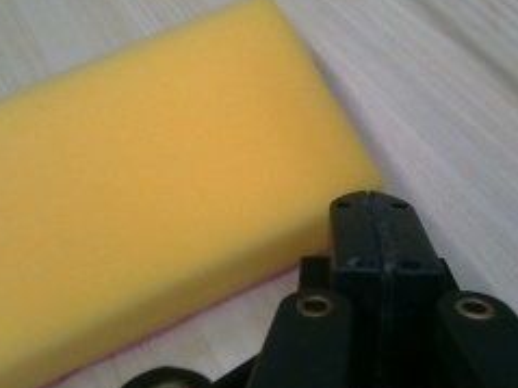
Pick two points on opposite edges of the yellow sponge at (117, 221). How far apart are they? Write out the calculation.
Physical span ≈ 7.1 cm
Edge pixels: (59, 77), (160, 326)
Span in the image = √((160 - 59)² + (326 - 77)²) = 269 px
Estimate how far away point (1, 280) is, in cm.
10.4
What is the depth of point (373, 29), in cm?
15.9
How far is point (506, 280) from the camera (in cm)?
12.3
